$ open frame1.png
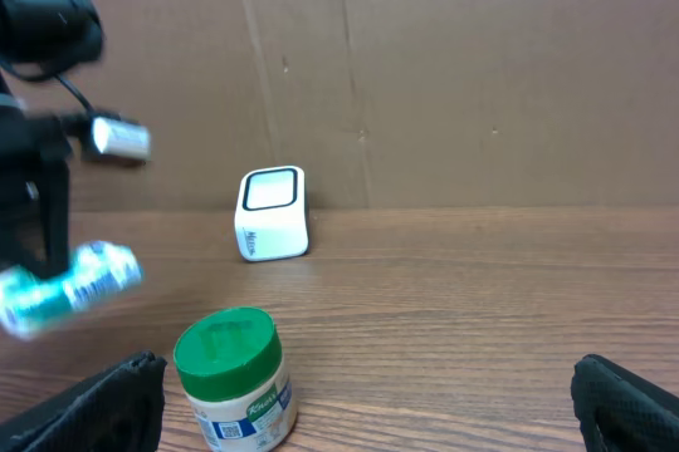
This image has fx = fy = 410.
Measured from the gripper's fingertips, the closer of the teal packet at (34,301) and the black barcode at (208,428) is the black barcode.
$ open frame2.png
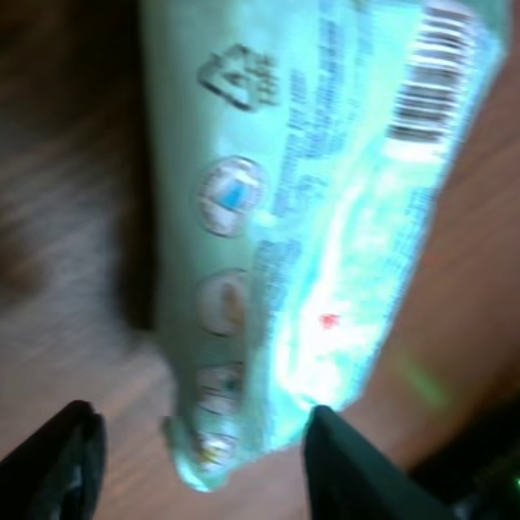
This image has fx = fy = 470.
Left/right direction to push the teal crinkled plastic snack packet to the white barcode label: right.
